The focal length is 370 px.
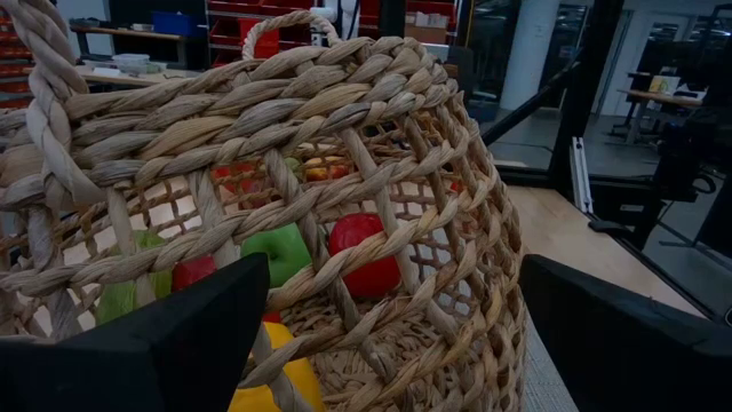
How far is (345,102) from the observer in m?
0.12

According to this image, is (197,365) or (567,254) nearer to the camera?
(197,365)

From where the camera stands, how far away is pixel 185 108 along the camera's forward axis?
11.3cm

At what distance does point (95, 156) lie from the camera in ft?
0.38

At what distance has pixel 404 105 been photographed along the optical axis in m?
0.12

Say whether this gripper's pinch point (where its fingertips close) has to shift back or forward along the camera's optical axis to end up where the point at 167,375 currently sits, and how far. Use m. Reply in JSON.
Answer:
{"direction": "back", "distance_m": 0.050}

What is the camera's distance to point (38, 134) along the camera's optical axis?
11.5 centimetres

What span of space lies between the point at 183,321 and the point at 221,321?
0.043 ft

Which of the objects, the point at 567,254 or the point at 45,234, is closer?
the point at 45,234

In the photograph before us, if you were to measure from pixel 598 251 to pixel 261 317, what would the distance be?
55.5cm

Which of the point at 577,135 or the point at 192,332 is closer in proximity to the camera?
the point at 192,332

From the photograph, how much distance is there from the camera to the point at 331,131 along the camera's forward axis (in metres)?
0.11

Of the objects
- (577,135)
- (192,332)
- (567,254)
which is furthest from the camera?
(577,135)

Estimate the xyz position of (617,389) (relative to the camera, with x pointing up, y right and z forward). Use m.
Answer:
(-0.036, 0.050, 0.073)

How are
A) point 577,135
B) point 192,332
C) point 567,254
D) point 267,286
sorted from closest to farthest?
point 192,332 < point 267,286 < point 567,254 < point 577,135

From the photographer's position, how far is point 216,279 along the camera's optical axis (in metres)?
0.08

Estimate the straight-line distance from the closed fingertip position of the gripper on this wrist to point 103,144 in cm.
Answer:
10.4

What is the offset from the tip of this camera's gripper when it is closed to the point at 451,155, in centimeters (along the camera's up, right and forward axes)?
(4.1, 2.3, 4.2)

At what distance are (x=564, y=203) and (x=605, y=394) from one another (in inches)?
27.31

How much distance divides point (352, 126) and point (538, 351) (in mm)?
300

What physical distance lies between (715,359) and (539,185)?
30.71 inches

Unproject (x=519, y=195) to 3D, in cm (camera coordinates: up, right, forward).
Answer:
(2.8, 28.8, 70.6)

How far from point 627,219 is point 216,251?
2.889 ft

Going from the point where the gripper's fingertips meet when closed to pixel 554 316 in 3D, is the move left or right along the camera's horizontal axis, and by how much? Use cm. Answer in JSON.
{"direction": "right", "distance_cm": 3.6}

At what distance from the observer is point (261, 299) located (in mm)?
99

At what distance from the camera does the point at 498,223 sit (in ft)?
0.55

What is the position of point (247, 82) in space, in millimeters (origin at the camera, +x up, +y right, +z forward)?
(40, -39, 118)
